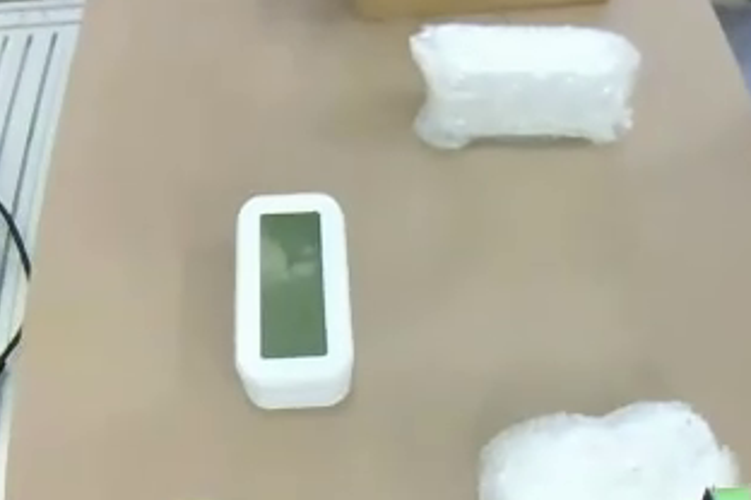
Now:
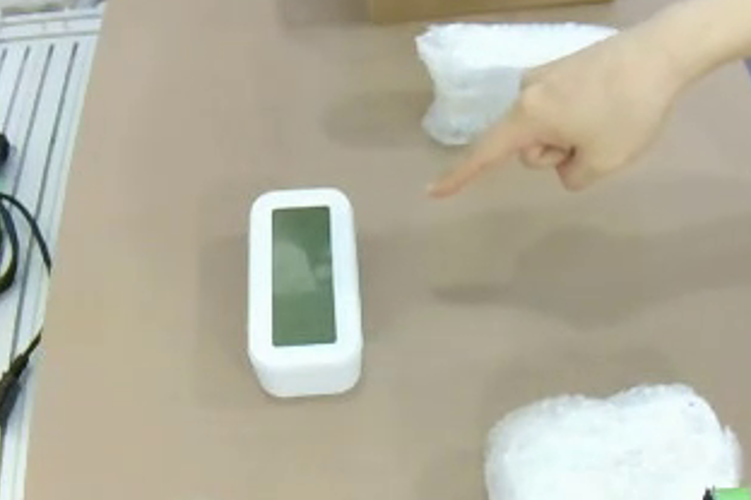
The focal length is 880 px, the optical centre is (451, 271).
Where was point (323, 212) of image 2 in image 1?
[313, 218]
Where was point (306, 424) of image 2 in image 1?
[295, 438]
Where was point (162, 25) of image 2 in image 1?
[146, 18]
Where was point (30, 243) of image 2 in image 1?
[6, 242]
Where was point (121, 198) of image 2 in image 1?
[103, 199]
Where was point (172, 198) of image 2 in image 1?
[155, 200]
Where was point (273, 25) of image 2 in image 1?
[260, 20]
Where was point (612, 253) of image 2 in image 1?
[607, 263]
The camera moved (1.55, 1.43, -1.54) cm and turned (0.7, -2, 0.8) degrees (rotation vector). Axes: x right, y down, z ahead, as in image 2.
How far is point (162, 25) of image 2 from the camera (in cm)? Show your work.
Match in image 1: (146, 18)
Lens distortion: too large to triangulate
Depth ~ 75.5 cm
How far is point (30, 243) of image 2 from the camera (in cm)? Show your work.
Match in image 1: (6, 242)
Lens distortion: too large to triangulate
Depth ~ 76.4 cm
